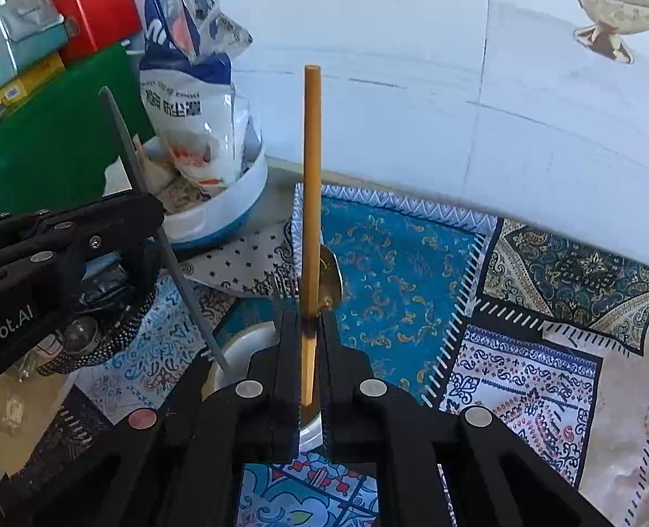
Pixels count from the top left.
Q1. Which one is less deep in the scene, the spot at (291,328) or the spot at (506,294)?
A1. Of the spot at (291,328) and the spot at (506,294), nearest the camera position is the spot at (291,328).

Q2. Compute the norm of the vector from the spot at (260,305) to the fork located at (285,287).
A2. The vector from the spot at (260,305) to the fork located at (285,287) has a length of 3.2 centimeters.

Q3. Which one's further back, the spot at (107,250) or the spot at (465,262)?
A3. Measured from the camera, the farther of the spot at (107,250) and the spot at (465,262) is the spot at (465,262).

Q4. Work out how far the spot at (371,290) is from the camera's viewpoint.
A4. The image puts the spot at (371,290) at a depth of 35.0 centimeters.

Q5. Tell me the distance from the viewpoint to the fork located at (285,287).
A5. The distance from the camera to the fork located at (285,287) comes out to 36.1 centimeters.

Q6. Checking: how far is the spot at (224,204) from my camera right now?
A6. The camera depth at the spot at (224,204) is 32.4 centimeters.

